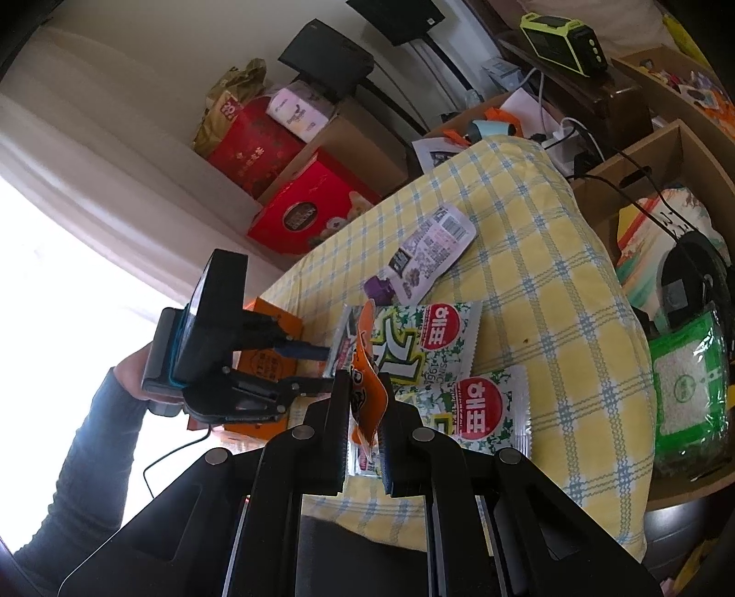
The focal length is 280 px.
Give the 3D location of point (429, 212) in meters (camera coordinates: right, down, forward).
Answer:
(0.077, -0.103, 0.297)

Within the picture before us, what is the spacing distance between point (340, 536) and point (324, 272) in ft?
1.109

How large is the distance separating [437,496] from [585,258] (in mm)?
182

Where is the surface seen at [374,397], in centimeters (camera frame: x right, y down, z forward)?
(0.5, 3.3, 9.7)

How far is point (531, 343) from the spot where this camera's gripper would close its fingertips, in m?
0.114

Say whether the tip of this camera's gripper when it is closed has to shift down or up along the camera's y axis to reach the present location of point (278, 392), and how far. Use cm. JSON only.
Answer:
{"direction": "down", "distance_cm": 3.0}

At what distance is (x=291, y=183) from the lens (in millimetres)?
638

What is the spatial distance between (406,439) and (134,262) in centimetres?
62.6

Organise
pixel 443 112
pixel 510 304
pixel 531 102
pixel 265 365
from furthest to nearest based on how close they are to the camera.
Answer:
pixel 443 112
pixel 531 102
pixel 265 365
pixel 510 304

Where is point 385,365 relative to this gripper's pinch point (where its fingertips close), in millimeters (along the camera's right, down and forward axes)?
(19, 12, 94)

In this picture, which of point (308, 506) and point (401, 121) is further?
point (401, 121)

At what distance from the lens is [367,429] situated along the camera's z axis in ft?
0.315

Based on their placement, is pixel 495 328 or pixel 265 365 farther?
pixel 265 365

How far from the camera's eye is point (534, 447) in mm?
126

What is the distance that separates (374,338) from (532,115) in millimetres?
625

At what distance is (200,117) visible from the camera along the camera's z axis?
2.143 ft

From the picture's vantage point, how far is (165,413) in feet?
0.705

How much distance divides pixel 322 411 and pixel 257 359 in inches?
9.63

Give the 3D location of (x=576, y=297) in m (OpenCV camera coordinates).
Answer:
(0.140, -0.005, 0.144)

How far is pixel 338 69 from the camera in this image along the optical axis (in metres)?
0.545

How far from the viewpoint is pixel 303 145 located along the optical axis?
66.9 cm

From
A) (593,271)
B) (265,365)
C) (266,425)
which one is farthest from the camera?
(265,365)

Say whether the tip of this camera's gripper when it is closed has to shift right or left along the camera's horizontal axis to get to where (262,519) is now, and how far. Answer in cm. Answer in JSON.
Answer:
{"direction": "left", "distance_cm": 2.1}

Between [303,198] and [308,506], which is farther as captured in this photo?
[303,198]

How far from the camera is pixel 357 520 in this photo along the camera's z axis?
0.174m

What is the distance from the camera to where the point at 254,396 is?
7.36 inches

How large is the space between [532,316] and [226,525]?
195 millimetres
